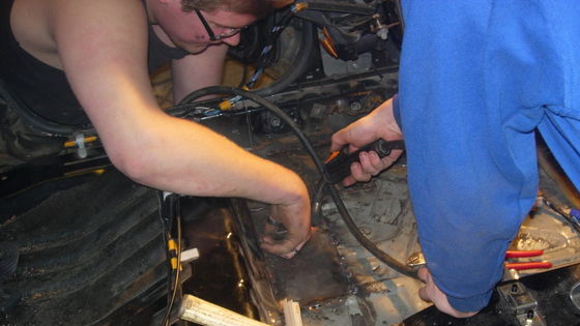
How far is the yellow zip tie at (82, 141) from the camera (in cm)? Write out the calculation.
Endpoints: (64, 143), (97, 139)
Actual size ≈ 6.0 cm
Apparent size = √((97 - 64)² + (143 - 139)²) = 33 px
Focal length ≈ 730 px
Distance from the camera = focal length × actual size / apparent size = 730 × 6.0 / 33 = 132.7 cm
